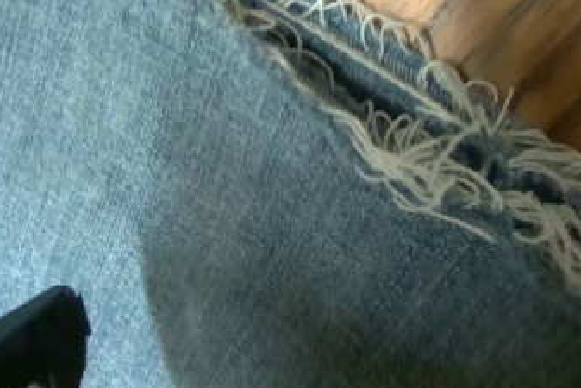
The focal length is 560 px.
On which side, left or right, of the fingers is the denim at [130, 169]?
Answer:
For the denim at [130, 169], it's left.
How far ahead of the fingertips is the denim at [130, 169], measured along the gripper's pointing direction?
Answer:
0.024 m or so.
